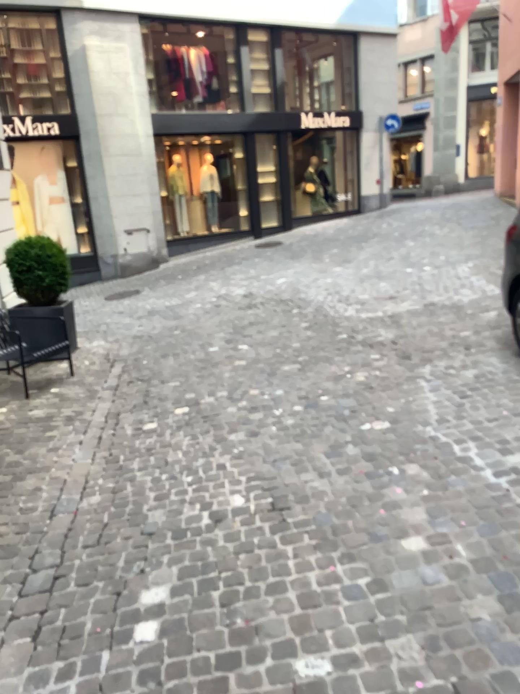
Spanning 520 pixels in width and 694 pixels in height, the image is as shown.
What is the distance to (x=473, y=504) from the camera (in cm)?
257

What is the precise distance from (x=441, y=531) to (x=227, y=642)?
1017 mm

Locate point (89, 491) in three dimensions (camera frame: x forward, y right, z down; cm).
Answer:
(328, -98, 87)

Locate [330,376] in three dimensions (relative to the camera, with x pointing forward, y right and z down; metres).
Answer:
(4.63, 0.59, 0.31)

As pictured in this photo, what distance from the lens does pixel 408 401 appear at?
3912 mm

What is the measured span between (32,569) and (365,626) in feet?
5.05

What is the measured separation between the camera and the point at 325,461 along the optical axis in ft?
10.6

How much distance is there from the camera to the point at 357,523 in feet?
8.43

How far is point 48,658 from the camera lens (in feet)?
6.65

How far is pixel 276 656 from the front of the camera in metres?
1.89

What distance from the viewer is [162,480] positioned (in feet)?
10.8

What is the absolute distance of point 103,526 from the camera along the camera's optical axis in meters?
2.88

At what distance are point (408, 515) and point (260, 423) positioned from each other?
1.51 m

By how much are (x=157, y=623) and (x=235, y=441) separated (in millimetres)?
1594

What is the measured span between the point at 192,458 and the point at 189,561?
1.06 metres

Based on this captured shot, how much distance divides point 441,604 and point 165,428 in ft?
8.10

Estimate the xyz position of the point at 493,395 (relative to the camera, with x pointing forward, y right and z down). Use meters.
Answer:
(3.77, 1.56, 0.38)

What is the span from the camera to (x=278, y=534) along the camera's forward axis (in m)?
2.58
